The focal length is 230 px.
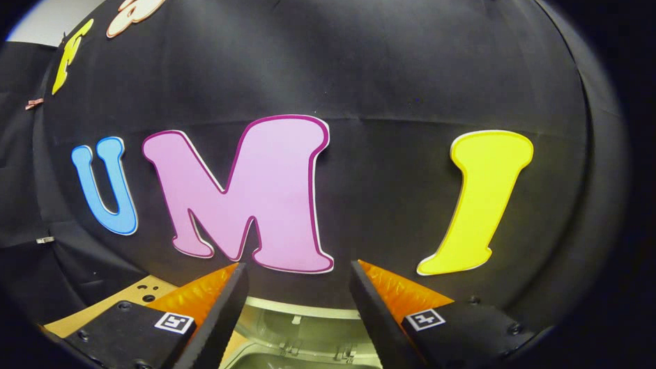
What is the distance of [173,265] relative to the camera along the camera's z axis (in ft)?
1.500

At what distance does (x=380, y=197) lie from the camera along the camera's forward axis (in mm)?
303

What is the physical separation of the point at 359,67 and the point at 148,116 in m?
0.370

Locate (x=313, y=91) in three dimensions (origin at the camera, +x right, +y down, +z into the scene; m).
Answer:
(-0.015, -0.133, 0.264)

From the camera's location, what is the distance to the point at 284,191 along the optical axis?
0.313m

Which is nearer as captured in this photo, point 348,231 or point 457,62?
point 457,62

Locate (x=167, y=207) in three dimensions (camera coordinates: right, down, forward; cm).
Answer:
(-30.7, 5.7, 35.7)

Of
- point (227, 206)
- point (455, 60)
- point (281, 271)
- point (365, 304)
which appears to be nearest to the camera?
point (365, 304)

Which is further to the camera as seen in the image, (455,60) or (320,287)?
(320,287)

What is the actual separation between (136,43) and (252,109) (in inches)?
13.97

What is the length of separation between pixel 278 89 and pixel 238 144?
10.5 cm

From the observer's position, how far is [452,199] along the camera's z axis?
291mm

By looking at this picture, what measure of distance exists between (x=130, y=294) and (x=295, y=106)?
0.915 m

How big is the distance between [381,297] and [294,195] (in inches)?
9.11

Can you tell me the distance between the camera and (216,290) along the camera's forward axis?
100mm

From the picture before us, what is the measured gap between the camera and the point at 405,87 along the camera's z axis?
24.7 centimetres

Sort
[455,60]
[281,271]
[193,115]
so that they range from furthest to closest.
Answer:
[281,271]
[193,115]
[455,60]

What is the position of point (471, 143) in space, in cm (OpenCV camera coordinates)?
(19.5, -5.8, 25.3)

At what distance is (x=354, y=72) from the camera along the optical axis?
0.816 ft

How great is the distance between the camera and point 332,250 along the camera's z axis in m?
0.347

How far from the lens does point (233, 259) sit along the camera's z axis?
38.4 cm

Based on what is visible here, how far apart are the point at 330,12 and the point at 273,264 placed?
46.4cm

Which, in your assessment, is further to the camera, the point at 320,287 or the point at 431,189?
the point at 320,287
